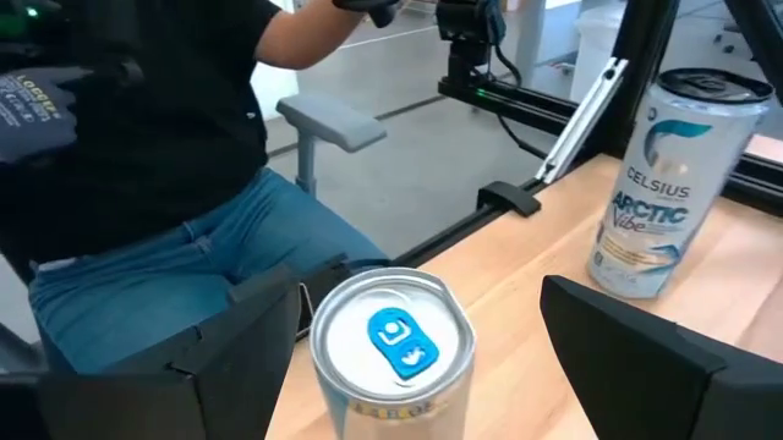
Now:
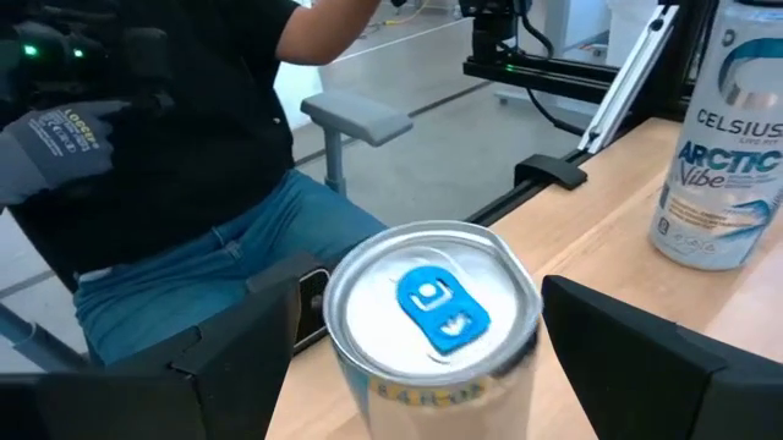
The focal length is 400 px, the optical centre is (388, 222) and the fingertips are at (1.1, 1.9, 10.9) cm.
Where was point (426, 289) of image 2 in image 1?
[390, 327]
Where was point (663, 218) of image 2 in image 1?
[598, 251]
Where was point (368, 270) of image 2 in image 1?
[345, 306]
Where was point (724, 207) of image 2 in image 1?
[644, 248]
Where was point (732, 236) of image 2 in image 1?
[649, 272]
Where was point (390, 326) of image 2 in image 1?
[363, 356]
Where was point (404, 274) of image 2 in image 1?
[373, 313]
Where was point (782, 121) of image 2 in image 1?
[687, 185]
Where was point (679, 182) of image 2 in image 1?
[612, 224]
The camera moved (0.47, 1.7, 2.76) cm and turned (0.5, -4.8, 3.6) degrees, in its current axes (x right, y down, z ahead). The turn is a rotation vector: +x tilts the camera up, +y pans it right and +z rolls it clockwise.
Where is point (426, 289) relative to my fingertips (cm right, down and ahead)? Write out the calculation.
In image 1: (390, 327)
Lens distortion: small
Without the rotation = (390, 327) rotated by (-0.5, 4.8, -3.6) degrees = (430, 330)
Shift in y = 330 - 289 = 41 px
Pixels from centre = 330 - 222 = 108 px
Depth = (focal length * move down - pixels from centre * move ahead) / shift = (400 * 1.7 - 108 * 2.76) / 41 = (680 - 298.08) / 41 = 381.92 / 41 = 9.3 cm
Right of the camera = (x - centre x) * depth / focal length = (426 - 388) * 9.3 / 400 = 0.9 cm
Down from the camera = (y - centre y) * depth / focal length = (289 - 222) * 9.3 / 400 = 1.6 cm
From the fingertips = (right, down, depth) - fingertips = (0.9, 1.6, 9.3) - (1.1, 1.9, 10.9) = (-0.2, -0.3, -1.6) cm
Between the fingers? yes
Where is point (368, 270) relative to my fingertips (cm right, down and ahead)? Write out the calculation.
In image 1: (345, 306)
Lens distortion: small
Without the rotation = (345, 306) rotated by (-0.5, 4.8, -3.6) degrees = (384, 311)
Shift in y = 311 - 270 = 41 px
Pixels from centre = 311 - 222 = 89 px
Depth = (focal length * move down - pixels from centre * move ahead) / shift = (400 * 1.7 - 89 * 2.76) / 41 = (680 - 245.64) / 41 = 434.36 / 41 = 10.6 cm
Right of the camera = (x - centre x) * depth / focal length = (368 - 388) * 10.6 / 400 = -0.5 cm
Down from the camera = (y - centre y) * depth / focal length = (270 - 222) * 10.6 / 400 = 1.3 cm
From the fingertips = (right, down, depth) - fingertips = (-0.5, 1.3, 10.6) - (1.1, 1.9, 10.9) = (-1.6, -0.6, -0.3) cm
Between the fingers? yes
